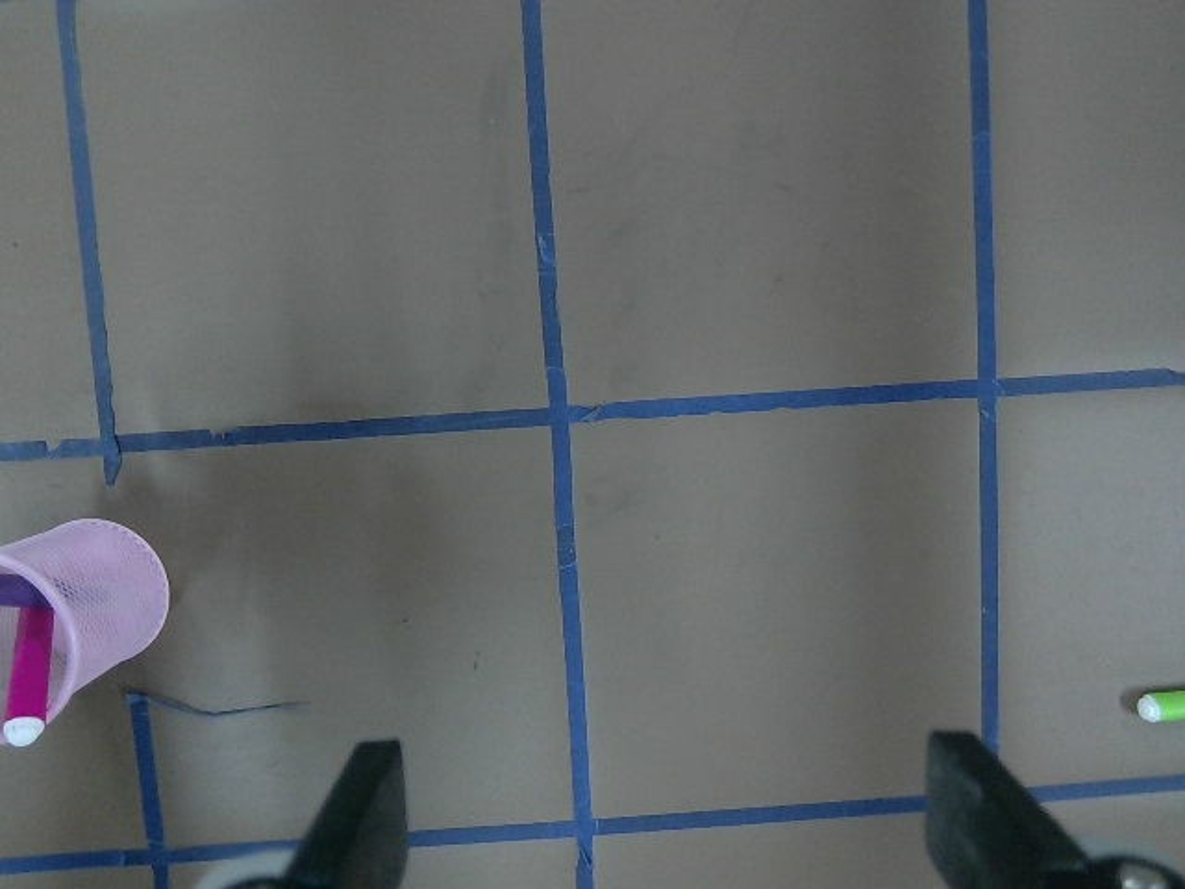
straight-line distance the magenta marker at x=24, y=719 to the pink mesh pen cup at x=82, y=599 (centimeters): 5.6
